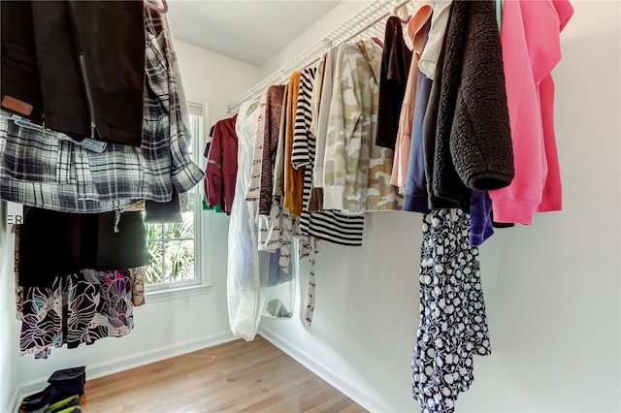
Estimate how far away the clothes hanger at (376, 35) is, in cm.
143.8
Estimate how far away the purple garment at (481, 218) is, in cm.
66.1
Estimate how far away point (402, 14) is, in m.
1.047
